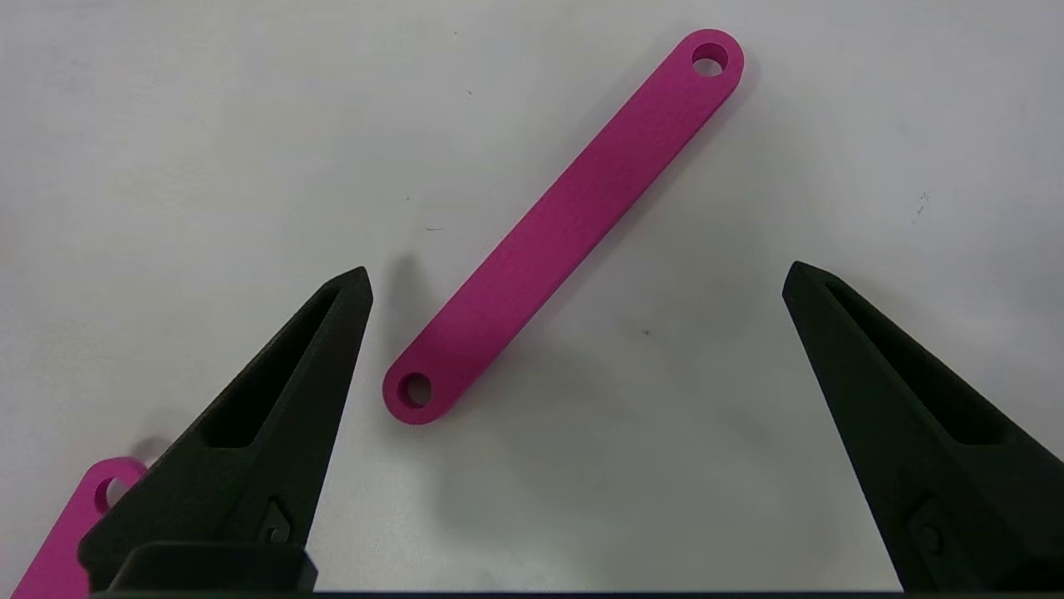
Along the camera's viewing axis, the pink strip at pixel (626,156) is 13.6 centimetres out.
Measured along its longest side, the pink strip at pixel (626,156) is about 12.8 centimetres.
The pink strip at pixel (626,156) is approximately 1.8 centimetres in width.
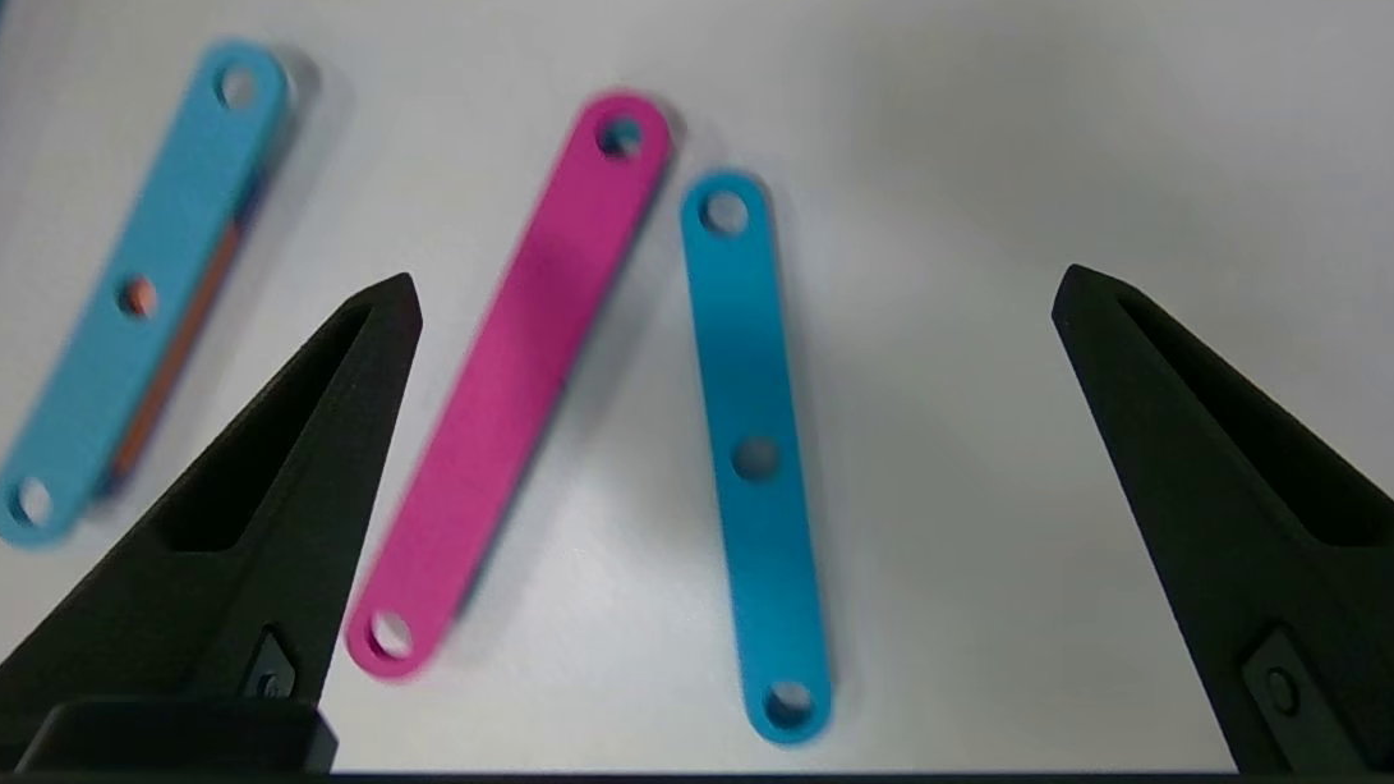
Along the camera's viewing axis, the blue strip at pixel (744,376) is 16.8 centimetres out.
